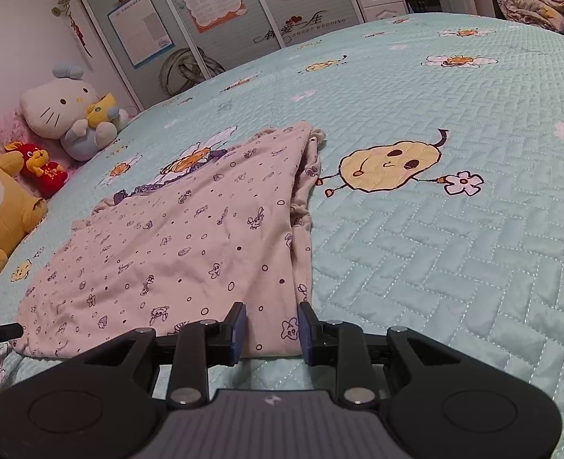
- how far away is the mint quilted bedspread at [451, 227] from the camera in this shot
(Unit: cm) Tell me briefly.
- Along the camera's viewing axis, the mint quilted bedspread at [451, 227] is 16.4 centimetres out.
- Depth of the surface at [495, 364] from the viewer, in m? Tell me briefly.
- Relative to the camera, the surface at [495, 364] sits at a depth of 0.094 metres.
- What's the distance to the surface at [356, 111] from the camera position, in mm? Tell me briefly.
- Relative to the camera, the surface at [356, 111] sits at a depth of 352 millimetres.
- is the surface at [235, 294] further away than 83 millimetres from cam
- Yes
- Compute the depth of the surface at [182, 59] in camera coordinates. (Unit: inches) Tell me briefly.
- From the viewpoint of this photo, the surface at [182, 59] is 82.6 inches away.
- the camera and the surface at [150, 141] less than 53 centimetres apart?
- No
